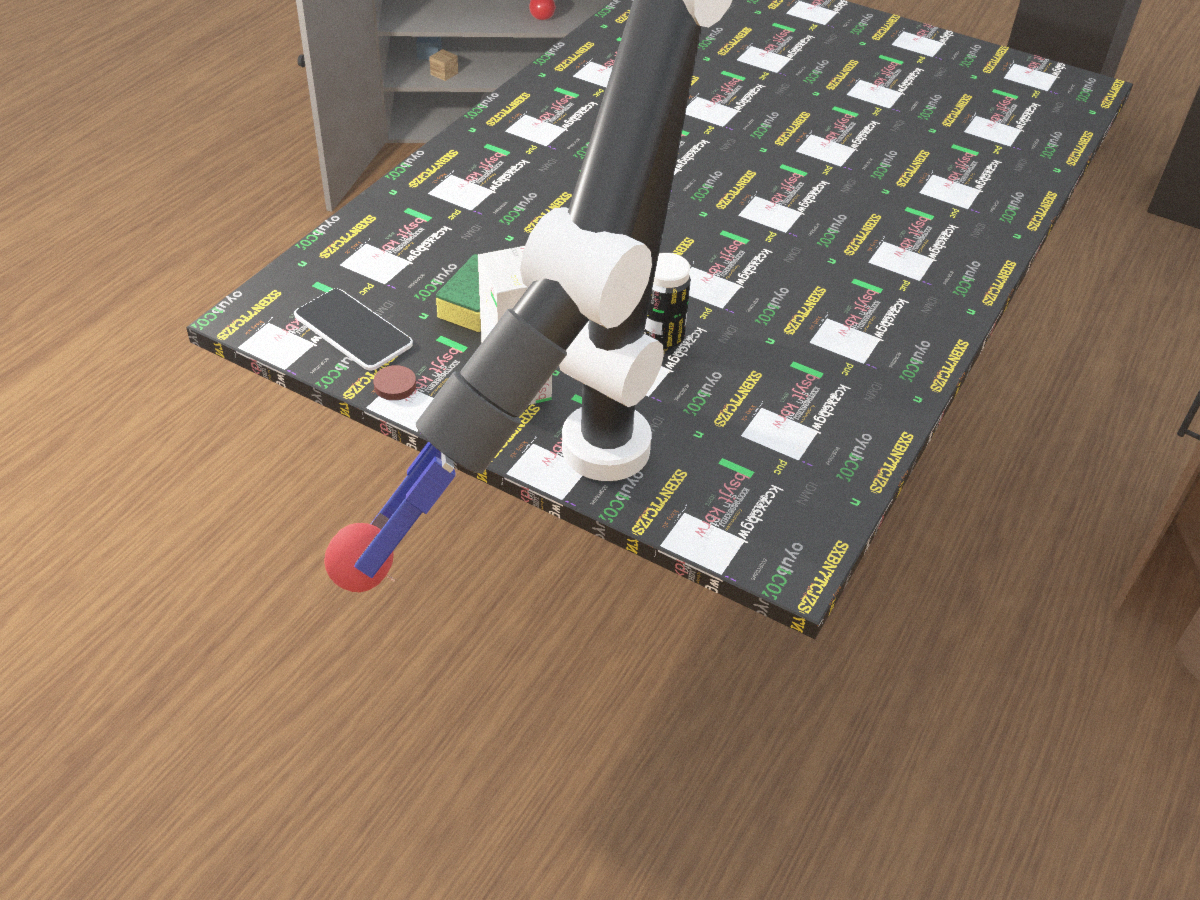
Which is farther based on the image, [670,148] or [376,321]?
[376,321]

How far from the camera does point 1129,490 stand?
2413 millimetres

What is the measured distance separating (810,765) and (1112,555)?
752 mm

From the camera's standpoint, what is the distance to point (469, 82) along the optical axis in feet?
10.11

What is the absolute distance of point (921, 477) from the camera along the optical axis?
2.42 metres

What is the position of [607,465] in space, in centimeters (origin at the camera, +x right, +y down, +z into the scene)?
(0.9, 1.8, 146.0)

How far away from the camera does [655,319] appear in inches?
63.45

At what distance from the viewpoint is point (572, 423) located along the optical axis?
150.0 centimetres

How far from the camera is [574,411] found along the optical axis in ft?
4.98

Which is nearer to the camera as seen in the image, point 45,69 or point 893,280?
point 893,280

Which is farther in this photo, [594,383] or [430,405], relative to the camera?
[594,383]

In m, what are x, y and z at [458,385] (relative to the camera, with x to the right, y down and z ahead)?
(-0.126, -0.057, 1.118)

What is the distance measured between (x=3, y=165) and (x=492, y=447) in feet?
7.98

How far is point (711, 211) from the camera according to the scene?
1.87 metres

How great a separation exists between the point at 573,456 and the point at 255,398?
1.23 meters

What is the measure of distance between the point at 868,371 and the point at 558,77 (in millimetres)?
837

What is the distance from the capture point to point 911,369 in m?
1.64
